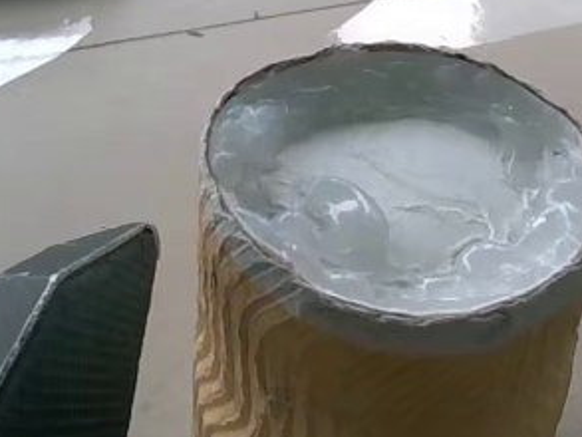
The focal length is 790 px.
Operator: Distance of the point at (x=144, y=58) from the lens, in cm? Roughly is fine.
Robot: 26 centimeters
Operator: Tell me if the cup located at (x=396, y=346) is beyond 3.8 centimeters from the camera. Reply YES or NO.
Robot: YES
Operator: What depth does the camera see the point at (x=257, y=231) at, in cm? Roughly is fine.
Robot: 10 centimeters
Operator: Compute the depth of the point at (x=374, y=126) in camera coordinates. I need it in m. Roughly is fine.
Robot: 0.11 meters
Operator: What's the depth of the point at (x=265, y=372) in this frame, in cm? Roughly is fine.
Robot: 10 centimeters
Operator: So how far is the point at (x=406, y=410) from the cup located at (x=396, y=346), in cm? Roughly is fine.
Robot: 1 centimeter
